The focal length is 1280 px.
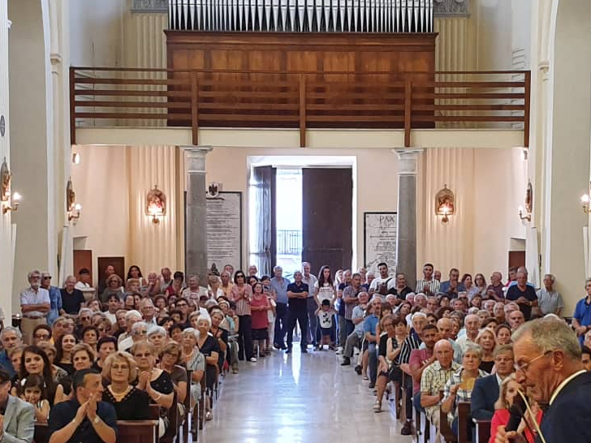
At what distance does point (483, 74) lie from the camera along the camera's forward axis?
2201cm

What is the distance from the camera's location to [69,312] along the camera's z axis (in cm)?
1839

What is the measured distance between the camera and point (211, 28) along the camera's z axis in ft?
73.8

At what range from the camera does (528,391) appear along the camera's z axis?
444cm

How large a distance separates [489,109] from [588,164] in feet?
9.52

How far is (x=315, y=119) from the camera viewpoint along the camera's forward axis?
21909 millimetres

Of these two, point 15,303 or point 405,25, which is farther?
point 405,25

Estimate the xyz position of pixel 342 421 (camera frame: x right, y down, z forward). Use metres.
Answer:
(0.50, 2.11, 13.34)

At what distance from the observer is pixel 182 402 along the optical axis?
1121cm

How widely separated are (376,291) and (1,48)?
689cm

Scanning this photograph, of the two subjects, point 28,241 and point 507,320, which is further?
point 28,241

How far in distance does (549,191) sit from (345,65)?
16.2ft

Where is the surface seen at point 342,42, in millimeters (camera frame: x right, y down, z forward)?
(845, -3131, 22592)

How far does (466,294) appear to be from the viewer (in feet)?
62.3

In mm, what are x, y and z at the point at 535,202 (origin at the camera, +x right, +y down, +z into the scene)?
(3870, -309, 20429)

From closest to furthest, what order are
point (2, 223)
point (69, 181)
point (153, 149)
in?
point (2, 223) < point (69, 181) < point (153, 149)

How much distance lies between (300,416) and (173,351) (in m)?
2.45

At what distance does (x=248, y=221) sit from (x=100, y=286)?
3.69 m

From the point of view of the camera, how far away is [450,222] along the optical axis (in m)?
24.5

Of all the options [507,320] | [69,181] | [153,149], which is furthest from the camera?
[153,149]

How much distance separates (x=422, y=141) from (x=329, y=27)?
275 cm

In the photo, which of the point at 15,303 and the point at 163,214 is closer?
the point at 15,303

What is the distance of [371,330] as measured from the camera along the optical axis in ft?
57.5
